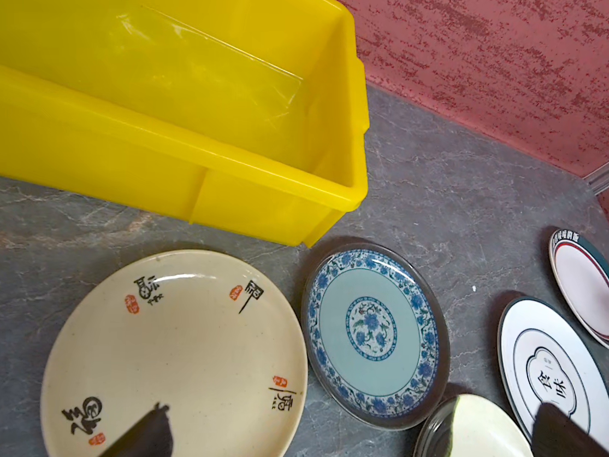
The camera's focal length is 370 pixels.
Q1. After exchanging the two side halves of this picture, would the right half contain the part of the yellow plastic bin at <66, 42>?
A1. yes

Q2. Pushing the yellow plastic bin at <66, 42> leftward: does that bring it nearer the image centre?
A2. no

